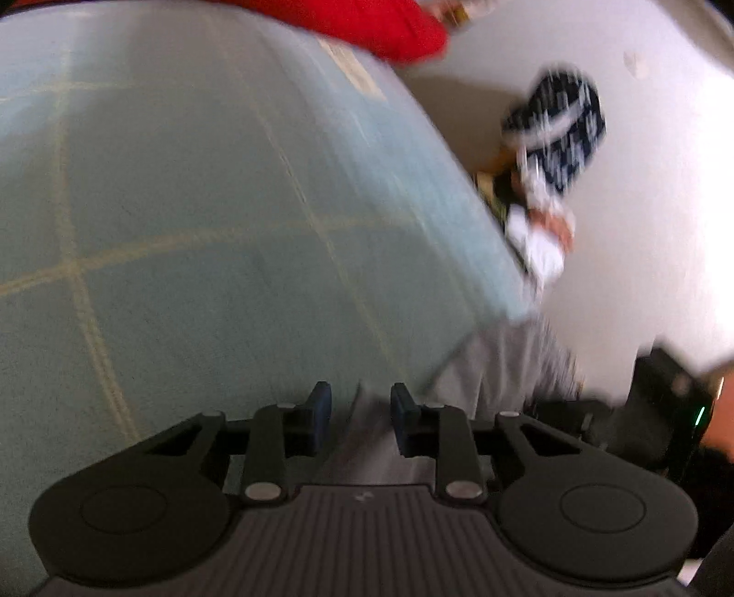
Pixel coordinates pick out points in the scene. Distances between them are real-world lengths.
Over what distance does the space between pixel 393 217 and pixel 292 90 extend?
14.7 centimetres

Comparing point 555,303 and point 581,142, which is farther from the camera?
point 555,303

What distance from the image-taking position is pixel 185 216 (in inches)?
5.59

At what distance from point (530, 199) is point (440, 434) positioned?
1.079 m

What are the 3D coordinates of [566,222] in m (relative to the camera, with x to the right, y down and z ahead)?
(0.657, -0.285, 0.954)

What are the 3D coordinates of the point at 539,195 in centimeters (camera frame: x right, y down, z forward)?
(55.1, -35.9, 94.1)

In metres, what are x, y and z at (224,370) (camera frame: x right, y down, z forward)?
(-0.057, 0.025, 0.130)

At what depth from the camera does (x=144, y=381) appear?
10.5 centimetres

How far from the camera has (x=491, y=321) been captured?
330mm

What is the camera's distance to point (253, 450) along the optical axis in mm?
77

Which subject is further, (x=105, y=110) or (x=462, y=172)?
(x=462, y=172)

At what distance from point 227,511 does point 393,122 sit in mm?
423

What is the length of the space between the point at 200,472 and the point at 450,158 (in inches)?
20.63

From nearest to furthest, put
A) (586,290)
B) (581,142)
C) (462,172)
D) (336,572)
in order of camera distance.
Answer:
(336,572) < (462,172) < (581,142) < (586,290)

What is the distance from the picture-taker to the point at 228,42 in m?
0.217

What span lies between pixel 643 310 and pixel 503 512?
1.496m

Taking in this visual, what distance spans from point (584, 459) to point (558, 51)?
165.7cm

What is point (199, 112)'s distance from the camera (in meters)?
0.169

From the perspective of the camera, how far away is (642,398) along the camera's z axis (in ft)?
0.651

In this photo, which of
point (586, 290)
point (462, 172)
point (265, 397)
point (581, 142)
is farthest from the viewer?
point (586, 290)

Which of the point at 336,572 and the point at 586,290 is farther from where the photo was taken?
the point at 586,290

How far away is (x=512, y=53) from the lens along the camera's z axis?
1108mm

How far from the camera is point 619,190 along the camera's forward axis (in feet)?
3.297
